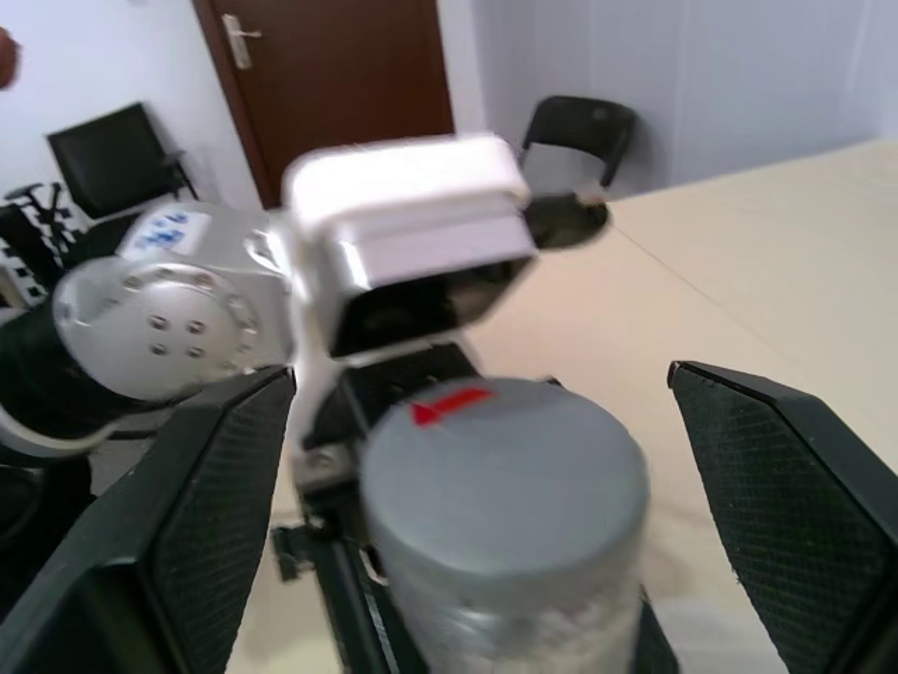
**Question:** Quick one: depth of the round grey lid?
A: 7.0 inches
B: 3.4 inches
**Answer:** B

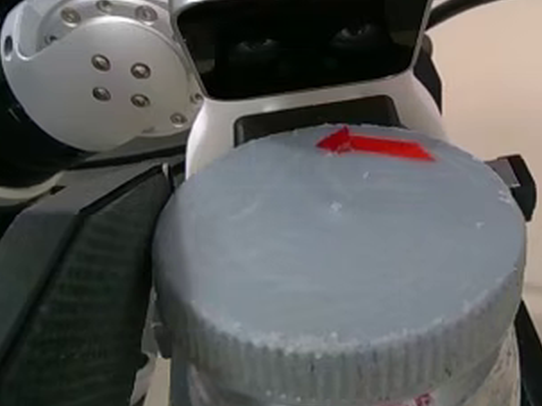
**Question:** Quick one: depth of the round grey lid?
A: 1.4 inches
B: 3.1 inches
**Answer:** B

